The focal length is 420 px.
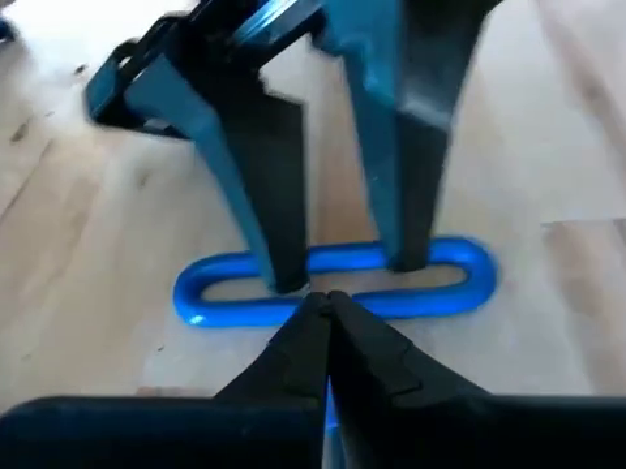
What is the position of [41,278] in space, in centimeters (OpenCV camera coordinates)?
(-10.9, 1.7, 16.3)

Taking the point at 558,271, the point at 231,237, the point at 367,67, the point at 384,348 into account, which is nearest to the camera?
the point at 384,348

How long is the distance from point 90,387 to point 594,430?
0.455 ft

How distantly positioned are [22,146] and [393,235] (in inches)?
8.45

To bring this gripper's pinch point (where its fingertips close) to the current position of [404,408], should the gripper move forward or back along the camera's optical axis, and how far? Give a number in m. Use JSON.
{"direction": "back", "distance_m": 0.055}

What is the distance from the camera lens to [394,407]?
5.7 cm

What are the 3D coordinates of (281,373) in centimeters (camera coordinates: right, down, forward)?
(-0.5, 2.1, 6.4)

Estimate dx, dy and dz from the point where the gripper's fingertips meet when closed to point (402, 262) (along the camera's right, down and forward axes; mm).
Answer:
(19, -12, 4)

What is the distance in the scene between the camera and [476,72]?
19.7cm

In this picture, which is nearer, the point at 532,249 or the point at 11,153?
the point at 532,249

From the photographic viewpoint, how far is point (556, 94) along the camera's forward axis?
7.07 inches

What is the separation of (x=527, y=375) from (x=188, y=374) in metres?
0.10

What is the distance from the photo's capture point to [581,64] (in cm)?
18.8

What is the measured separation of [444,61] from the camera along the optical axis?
114 millimetres

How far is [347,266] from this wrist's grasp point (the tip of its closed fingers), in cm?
3.3

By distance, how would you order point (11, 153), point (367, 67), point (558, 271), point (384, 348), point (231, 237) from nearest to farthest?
point (384, 348) < point (367, 67) < point (558, 271) < point (231, 237) < point (11, 153)

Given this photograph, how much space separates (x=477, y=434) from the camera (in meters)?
0.04

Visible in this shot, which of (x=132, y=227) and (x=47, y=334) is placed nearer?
(x=47, y=334)

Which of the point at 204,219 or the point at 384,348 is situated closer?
the point at 384,348

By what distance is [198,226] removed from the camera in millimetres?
166

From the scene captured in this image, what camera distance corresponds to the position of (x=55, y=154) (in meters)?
0.21

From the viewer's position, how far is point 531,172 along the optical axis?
157mm

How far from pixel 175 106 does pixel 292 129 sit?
1.76 inches

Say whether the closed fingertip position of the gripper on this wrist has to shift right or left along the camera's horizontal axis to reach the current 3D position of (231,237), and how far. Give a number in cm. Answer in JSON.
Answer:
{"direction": "left", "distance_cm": 3.6}

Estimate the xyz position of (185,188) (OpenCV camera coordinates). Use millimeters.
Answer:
(-55, -20, 180)

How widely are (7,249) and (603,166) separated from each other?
0.24m

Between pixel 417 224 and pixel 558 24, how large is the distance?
163 millimetres
